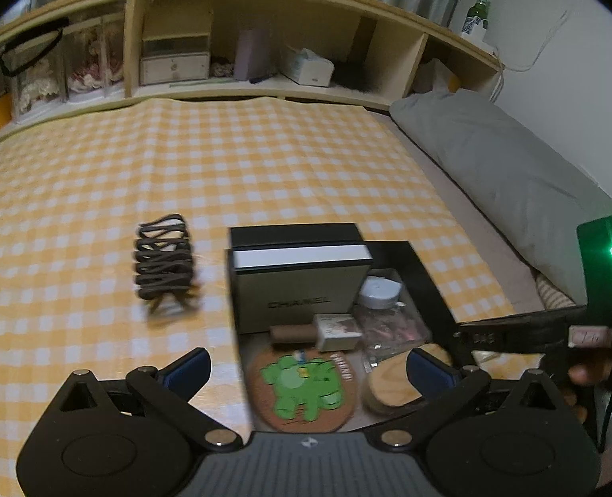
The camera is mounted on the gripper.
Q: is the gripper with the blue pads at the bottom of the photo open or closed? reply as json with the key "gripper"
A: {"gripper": "open"}
Q: Which is farther out, the spot at (337, 331) or the point at (285, 276)?
A: the spot at (337, 331)
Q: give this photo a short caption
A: gripper over a box of small items
Q: What is the depth value of the brown bottle at (293, 335)? A rough figure will do.
A: 0.24 metres
Q: What distance separates the plain wooden disc at (393, 389) from the camera? A rough figure will do.
A: 0.21 metres
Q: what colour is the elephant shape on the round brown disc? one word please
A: green
